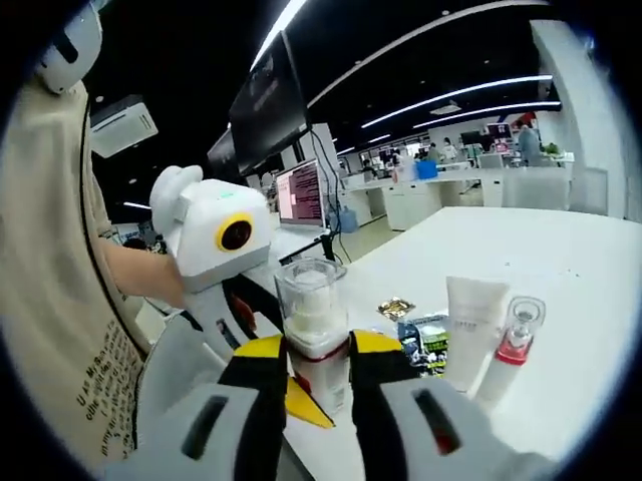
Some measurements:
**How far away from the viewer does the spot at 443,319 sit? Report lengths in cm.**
32.5 cm

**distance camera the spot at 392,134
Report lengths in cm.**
483.7 cm

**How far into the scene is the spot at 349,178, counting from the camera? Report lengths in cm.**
374.3 cm

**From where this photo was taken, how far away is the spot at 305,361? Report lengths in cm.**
9.5 cm

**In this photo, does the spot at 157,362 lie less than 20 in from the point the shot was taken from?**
Yes

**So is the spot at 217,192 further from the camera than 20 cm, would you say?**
No

